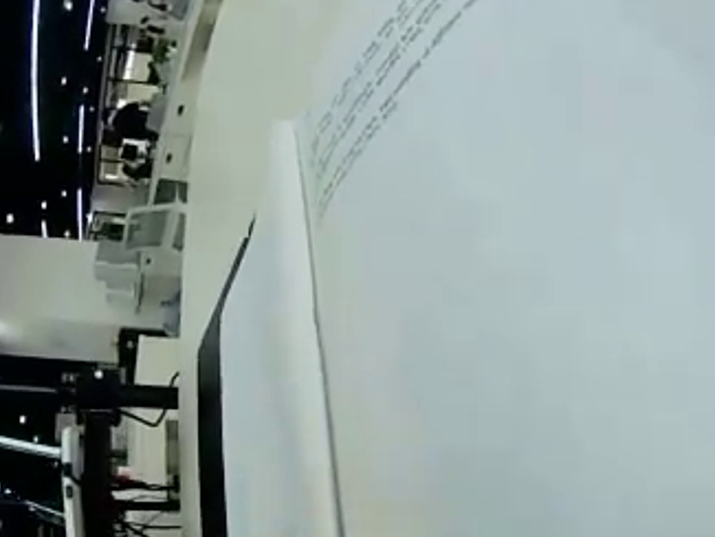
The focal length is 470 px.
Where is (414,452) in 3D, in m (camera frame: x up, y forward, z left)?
(-0.037, 0.089, -0.012)

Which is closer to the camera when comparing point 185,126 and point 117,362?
point 185,126

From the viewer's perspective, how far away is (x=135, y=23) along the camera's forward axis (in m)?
4.643

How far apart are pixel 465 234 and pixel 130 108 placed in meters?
5.207

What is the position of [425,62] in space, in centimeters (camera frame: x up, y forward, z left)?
(5.1, 10.7, -1.8)

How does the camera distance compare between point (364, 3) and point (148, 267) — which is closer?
point (364, 3)

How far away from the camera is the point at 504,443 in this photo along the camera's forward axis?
6.9 centimetres

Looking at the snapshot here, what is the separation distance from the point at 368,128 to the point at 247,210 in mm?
190

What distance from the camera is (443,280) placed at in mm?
91

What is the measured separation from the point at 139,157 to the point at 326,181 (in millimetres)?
5064

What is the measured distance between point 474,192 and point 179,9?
5.785 metres

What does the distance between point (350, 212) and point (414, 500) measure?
0.259ft

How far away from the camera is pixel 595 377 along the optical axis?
5.7cm

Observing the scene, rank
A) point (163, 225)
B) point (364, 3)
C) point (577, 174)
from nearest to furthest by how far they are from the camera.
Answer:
1. point (577, 174)
2. point (364, 3)
3. point (163, 225)

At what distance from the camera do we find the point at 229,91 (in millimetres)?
467

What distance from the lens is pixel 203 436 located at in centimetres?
35.0

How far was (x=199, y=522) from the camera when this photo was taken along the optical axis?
344 millimetres

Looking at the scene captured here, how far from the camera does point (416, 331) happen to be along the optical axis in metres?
0.097

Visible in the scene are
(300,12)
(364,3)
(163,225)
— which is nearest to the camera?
(364,3)

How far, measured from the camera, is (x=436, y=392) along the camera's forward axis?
0.087 metres

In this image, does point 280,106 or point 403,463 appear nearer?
point 403,463

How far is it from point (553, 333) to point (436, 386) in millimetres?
29

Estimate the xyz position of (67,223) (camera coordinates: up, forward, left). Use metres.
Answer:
(0.675, 4.789, 3.417)
